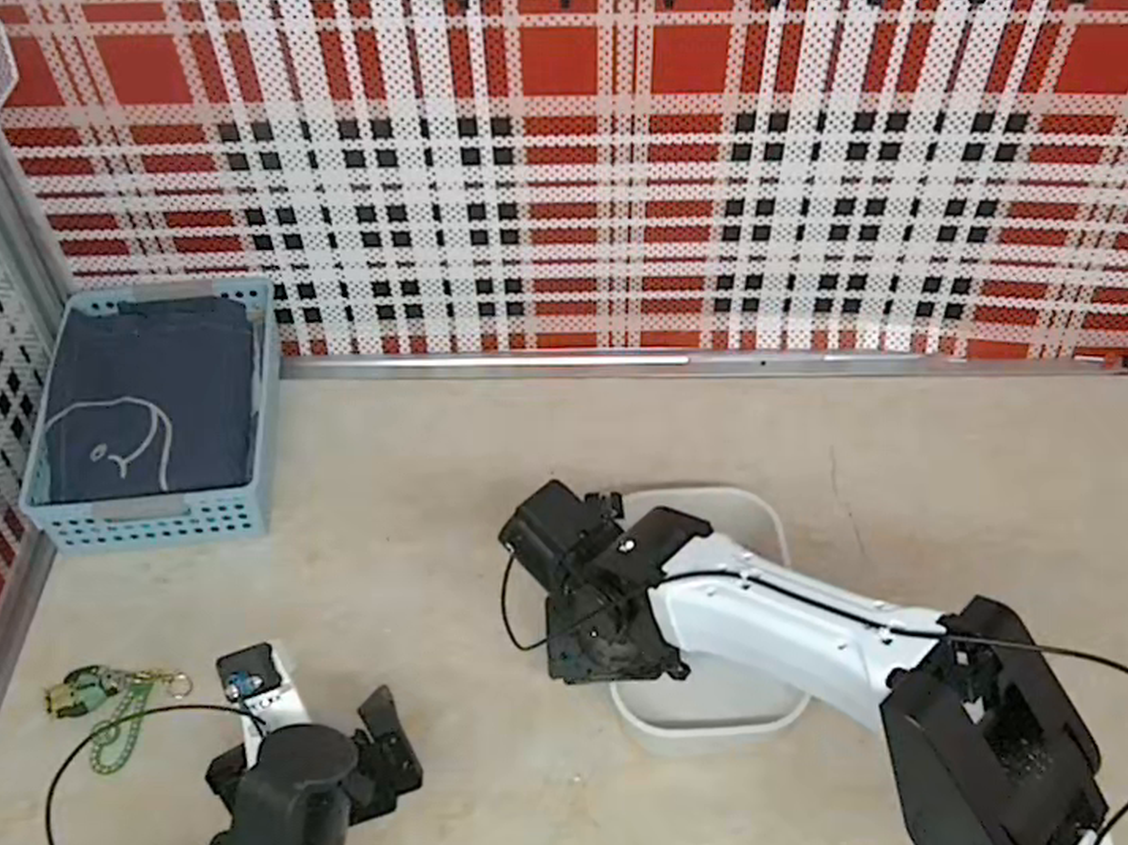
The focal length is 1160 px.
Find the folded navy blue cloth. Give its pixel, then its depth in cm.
(147, 401), 109.6 cm
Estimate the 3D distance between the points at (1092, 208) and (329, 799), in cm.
92.2
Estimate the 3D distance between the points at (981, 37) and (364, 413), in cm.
67.9
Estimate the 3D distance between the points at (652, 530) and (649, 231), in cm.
51.8
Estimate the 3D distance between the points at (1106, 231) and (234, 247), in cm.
88.3
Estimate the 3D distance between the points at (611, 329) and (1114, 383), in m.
0.56
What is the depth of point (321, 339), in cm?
127.1
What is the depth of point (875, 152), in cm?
110.2
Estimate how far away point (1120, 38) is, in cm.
99.8
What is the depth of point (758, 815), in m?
0.93
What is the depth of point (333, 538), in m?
1.11
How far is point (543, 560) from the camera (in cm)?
80.2
